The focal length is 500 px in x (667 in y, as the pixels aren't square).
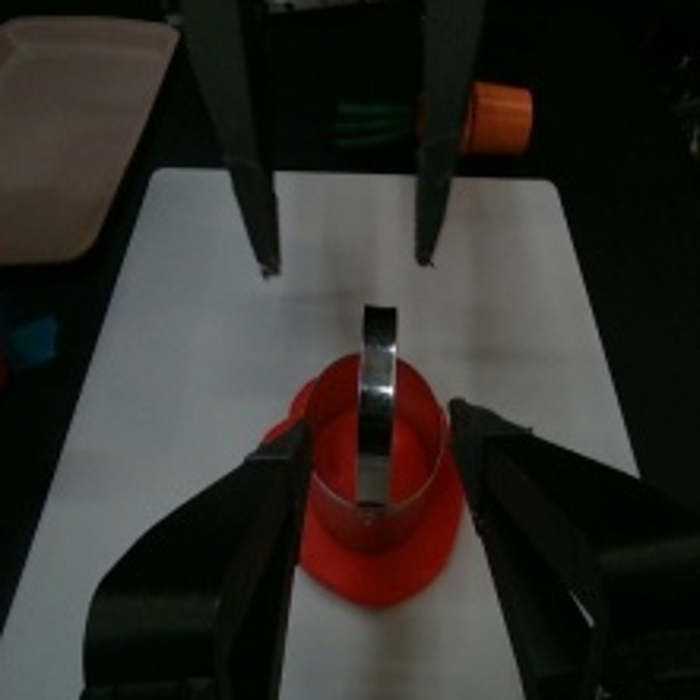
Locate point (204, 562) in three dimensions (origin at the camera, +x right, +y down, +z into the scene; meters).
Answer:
(-0.023, 0.025, 0.078)

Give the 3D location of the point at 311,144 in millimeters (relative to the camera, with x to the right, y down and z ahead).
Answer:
(-27, -110, 354)

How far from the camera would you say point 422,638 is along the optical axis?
19.5cm

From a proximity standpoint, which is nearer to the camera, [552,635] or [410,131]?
[552,635]

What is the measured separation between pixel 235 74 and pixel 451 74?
70 millimetres

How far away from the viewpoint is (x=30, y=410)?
251 millimetres

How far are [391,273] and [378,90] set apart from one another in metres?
0.15

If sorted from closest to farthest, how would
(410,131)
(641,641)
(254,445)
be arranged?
(641,641) < (254,445) < (410,131)

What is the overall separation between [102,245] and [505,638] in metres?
0.28

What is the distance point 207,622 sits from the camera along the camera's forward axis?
0.07 metres

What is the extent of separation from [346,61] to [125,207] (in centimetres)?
19.9

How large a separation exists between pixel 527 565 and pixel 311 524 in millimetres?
115

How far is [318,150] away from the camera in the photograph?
0.35 meters

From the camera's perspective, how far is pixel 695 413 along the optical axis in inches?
9.61

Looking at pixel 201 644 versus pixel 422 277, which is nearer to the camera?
pixel 201 644

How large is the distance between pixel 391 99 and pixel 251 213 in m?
0.24

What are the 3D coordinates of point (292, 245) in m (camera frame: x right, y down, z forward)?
(-0.034, -0.048, 0.303)

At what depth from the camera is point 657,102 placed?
0.39 meters

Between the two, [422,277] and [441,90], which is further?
[422,277]

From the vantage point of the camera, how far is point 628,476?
0.293ft

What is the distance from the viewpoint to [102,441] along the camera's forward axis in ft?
0.79

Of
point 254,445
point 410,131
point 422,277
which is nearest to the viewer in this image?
point 254,445

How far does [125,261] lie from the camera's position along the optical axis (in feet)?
0.98
